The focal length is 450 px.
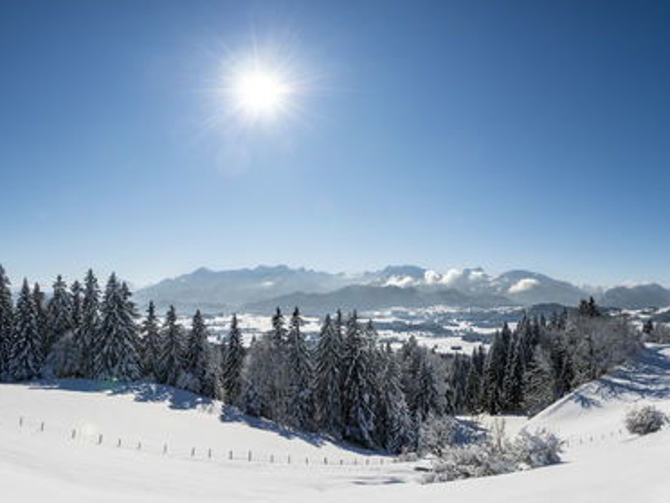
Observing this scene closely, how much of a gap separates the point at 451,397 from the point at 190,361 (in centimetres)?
4594

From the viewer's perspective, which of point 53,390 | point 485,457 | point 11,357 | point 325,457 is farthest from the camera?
point 11,357

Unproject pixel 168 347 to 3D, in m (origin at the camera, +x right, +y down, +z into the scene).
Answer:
(-19.94, 11.55, 54.52)

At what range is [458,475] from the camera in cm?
1562

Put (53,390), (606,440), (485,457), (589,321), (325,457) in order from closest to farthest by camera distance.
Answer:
(485,457) < (606,440) < (325,457) < (53,390) < (589,321)

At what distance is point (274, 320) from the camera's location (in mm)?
54708

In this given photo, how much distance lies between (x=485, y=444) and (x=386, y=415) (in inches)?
1293

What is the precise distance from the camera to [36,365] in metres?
55.4

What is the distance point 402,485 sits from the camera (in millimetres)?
14709

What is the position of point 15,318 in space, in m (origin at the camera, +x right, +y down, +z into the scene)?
(-39.27, 8.30, 56.15)

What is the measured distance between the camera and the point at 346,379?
4815 cm

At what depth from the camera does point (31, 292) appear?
189 ft

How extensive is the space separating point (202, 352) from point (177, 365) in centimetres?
314

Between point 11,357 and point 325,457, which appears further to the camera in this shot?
point 11,357

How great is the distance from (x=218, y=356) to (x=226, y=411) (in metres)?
18.9

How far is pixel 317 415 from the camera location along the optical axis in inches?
1946

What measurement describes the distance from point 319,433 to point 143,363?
950 inches

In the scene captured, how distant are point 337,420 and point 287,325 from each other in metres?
12.7

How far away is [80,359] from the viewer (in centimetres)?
5601

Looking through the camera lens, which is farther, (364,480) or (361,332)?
(361,332)

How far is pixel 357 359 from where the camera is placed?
48.5 m

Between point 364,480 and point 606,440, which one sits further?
point 606,440

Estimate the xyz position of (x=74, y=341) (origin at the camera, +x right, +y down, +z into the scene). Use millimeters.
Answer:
(-32408, 11333, 56839)
